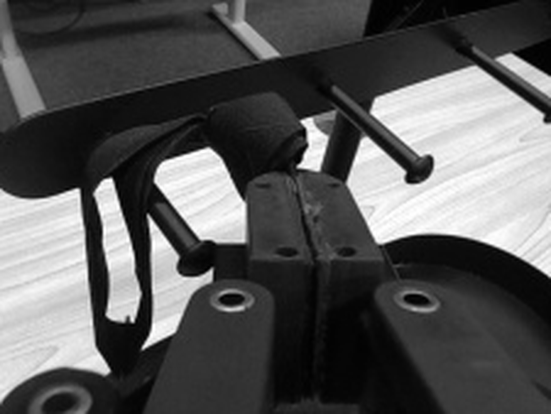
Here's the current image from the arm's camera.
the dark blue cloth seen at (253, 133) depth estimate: 12 cm
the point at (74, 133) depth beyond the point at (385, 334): 4 cm
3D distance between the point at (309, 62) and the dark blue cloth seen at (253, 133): 4 cm
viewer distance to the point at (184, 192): 37 cm
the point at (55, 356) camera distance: 28 cm
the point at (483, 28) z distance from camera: 19 cm
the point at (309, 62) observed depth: 14 cm
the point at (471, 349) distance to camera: 6 cm
